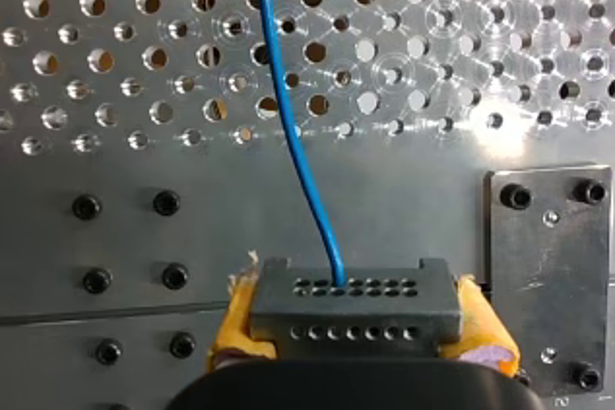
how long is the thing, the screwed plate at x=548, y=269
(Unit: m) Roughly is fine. 0.10 m.
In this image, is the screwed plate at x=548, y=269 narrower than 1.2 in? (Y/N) N.
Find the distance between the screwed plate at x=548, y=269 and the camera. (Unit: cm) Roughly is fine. 25 cm.
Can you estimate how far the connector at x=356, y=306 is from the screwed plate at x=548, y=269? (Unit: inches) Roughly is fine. 6 in.
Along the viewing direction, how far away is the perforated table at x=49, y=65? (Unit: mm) 219 mm.
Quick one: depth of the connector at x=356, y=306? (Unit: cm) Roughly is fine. 11 cm.
